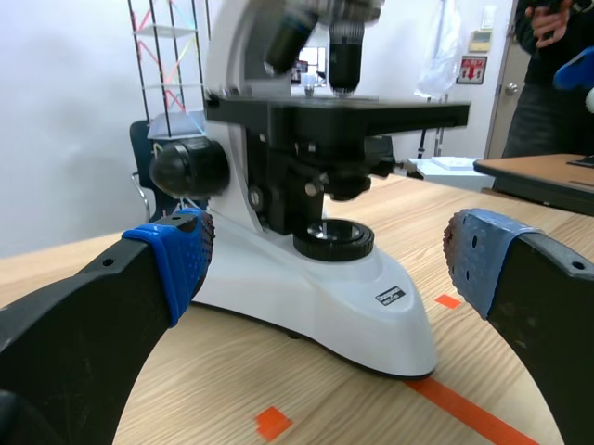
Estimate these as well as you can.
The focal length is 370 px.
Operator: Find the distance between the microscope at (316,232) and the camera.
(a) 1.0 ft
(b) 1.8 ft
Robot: a
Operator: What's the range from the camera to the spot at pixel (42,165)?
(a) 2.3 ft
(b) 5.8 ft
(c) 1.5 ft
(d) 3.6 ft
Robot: d
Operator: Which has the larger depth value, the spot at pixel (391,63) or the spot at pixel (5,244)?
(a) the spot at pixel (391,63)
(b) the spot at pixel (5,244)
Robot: a
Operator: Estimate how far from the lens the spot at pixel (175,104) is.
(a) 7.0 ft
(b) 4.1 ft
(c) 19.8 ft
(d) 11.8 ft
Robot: b
